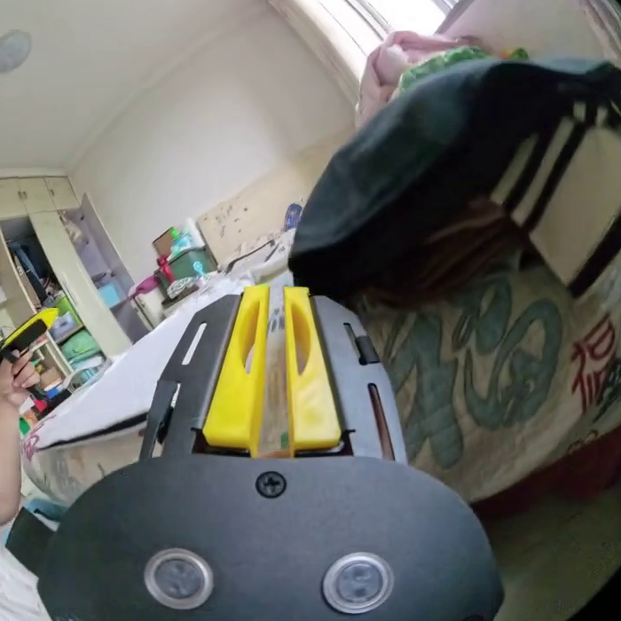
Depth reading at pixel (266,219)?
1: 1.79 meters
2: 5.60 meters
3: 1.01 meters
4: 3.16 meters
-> 2
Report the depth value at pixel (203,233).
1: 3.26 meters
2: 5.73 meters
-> 2
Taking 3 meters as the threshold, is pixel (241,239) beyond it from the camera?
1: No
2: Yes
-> 2
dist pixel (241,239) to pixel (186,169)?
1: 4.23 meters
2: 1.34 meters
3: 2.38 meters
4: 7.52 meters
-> 3
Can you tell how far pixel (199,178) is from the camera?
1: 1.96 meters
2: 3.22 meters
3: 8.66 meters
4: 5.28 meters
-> 4
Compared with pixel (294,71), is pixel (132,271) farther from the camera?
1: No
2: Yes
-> 2
